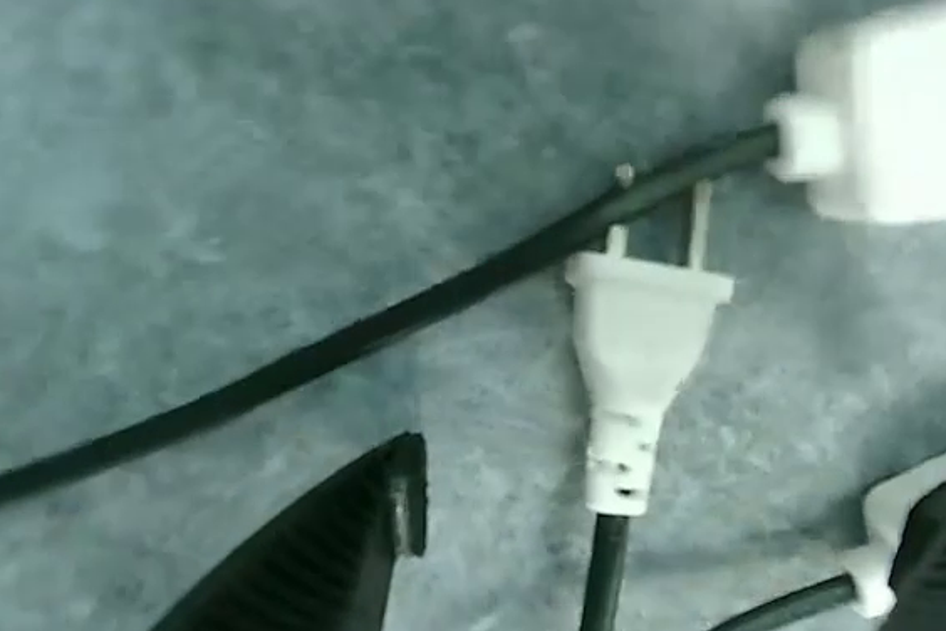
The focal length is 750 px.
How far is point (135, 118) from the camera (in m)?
0.11
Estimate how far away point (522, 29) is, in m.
0.11
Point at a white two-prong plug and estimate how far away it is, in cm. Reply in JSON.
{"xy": [643, 341], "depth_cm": 11.6}
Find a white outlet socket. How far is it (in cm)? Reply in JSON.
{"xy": [913, 109], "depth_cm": 10.3}
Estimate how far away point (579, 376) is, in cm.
12.6
